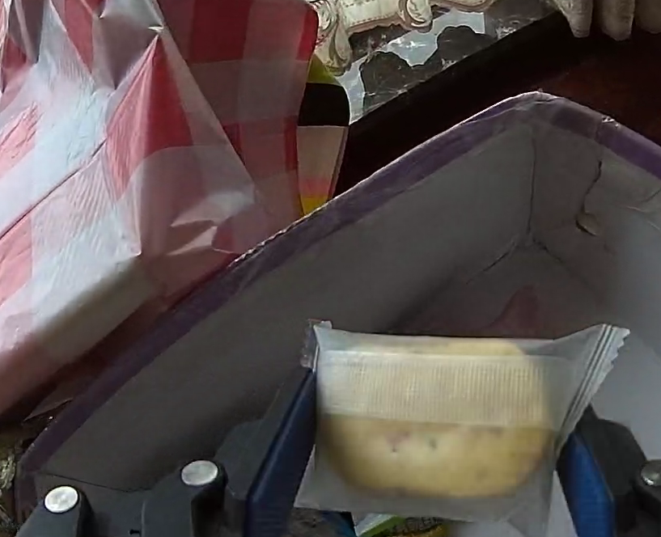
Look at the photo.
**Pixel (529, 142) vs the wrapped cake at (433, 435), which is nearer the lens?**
the wrapped cake at (433, 435)

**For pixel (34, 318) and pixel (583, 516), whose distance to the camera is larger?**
pixel (34, 318)

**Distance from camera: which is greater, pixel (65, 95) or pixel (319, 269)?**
pixel (65, 95)

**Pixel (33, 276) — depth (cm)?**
approx. 19.6 cm

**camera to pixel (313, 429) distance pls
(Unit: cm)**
approx. 10.8 cm

